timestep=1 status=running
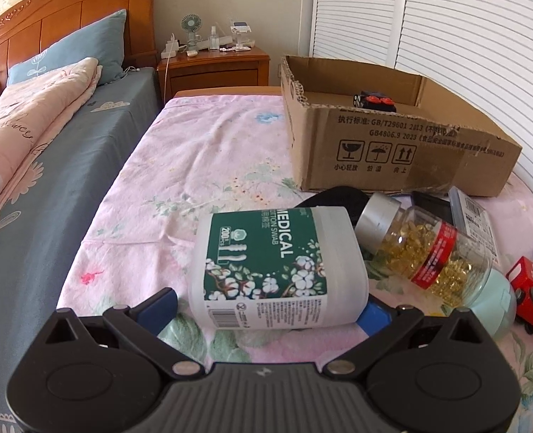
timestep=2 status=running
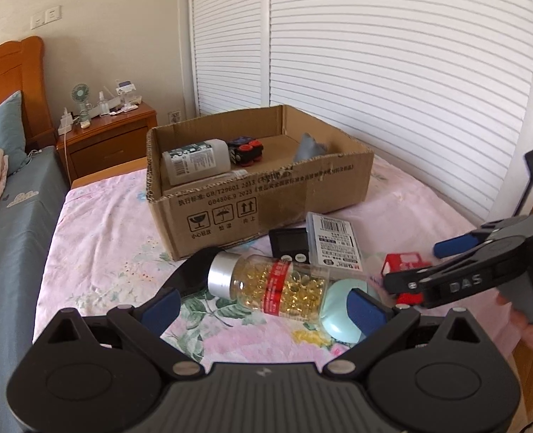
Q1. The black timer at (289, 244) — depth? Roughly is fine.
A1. 26 cm

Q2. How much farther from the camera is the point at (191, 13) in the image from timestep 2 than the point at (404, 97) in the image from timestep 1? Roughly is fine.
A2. 71 cm

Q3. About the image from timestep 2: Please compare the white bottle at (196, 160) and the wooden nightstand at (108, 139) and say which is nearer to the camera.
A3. the white bottle

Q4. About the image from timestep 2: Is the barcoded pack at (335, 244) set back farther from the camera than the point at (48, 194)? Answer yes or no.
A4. no

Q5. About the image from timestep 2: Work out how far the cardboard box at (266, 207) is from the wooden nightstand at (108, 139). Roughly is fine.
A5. 100 cm

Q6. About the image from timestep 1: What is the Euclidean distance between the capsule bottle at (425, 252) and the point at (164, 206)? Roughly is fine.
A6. 19 cm

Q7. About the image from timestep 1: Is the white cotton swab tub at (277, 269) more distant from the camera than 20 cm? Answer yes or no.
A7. no

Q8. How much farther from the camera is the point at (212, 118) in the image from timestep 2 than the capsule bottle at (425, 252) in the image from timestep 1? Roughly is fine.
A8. 29 cm

